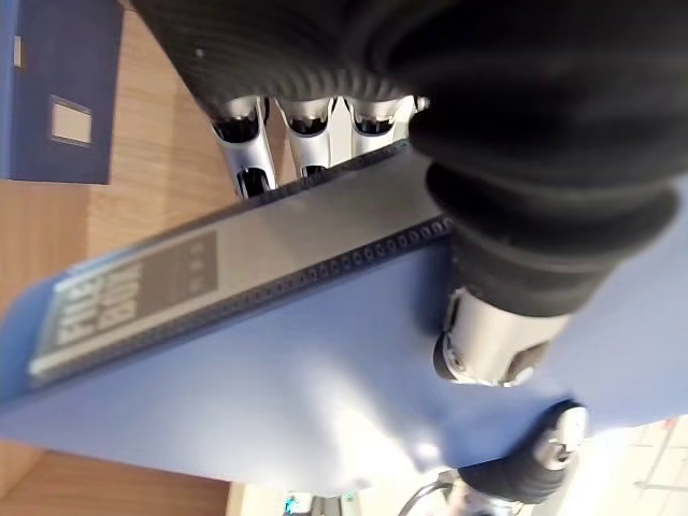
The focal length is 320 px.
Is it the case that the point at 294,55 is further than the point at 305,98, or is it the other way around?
the point at 305,98

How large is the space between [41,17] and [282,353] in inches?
21.97

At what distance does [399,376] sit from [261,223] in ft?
0.243

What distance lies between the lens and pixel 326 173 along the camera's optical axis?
0.104 m

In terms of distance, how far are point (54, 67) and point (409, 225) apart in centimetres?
58.1

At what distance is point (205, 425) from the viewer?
11.7cm

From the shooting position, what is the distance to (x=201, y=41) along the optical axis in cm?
6.3

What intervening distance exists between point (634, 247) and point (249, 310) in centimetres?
7.1

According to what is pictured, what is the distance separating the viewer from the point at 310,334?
0.087 m

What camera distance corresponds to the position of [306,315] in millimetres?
78

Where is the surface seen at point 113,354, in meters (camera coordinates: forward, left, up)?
(0.074, 0.055, -0.020)

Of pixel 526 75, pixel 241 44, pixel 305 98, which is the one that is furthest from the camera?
pixel 305 98

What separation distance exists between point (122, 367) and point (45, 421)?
0.098 feet

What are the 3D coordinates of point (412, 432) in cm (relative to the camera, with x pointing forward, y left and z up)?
(16.9, -3.1, -8.6)

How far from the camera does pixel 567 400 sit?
0.163 m

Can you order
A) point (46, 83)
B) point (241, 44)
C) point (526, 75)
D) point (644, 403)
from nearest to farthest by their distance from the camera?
point (526, 75)
point (241, 44)
point (644, 403)
point (46, 83)

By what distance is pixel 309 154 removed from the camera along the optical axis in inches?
6.05

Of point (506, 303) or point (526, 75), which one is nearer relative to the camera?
point (526, 75)

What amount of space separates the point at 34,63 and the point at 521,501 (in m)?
0.669

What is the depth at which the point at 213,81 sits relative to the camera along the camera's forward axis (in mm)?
75

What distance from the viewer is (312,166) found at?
0.158 metres

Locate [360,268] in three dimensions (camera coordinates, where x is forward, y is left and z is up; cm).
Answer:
(7.3, -0.2, 0.0)

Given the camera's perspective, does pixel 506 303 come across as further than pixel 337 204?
No
